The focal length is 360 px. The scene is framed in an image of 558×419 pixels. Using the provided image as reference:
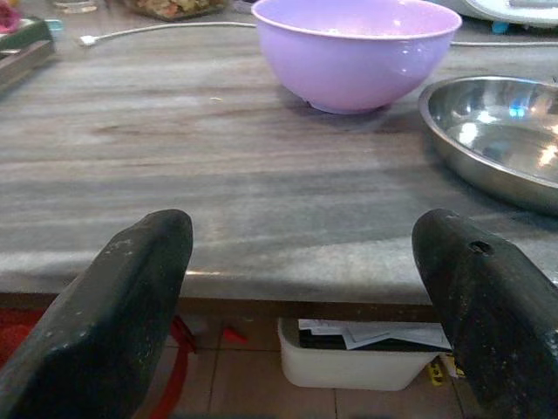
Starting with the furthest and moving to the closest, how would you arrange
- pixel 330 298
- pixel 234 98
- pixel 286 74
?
pixel 234 98, pixel 286 74, pixel 330 298

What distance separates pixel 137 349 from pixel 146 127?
205 millimetres

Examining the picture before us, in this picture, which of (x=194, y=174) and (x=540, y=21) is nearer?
(x=194, y=174)

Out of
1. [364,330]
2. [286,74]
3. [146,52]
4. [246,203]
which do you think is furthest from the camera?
[364,330]

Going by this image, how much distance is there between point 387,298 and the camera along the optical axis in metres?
0.15

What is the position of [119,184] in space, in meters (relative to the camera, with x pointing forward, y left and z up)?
(0.195, 0.090, 0.012)

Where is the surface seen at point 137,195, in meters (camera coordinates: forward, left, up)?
(0.189, 0.077, 0.006)

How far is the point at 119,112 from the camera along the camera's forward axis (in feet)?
0.85

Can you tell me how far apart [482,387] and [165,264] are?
0.231 ft

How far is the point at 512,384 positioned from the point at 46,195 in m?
0.21

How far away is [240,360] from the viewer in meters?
0.84

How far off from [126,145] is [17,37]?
0.22 meters

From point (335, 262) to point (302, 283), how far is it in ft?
0.06

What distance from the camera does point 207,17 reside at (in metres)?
0.47

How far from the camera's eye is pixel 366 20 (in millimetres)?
286

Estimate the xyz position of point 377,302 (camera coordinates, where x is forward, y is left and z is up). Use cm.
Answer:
(15.1, -4.1, -4.1)

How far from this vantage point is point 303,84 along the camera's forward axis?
232 mm

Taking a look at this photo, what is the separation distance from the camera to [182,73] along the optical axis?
315 millimetres

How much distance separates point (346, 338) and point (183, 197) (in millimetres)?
557

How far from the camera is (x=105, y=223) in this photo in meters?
0.17

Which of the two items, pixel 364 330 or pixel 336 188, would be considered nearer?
pixel 336 188

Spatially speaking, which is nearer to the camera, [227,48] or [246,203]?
[246,203]

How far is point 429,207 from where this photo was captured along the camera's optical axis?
0.18 m
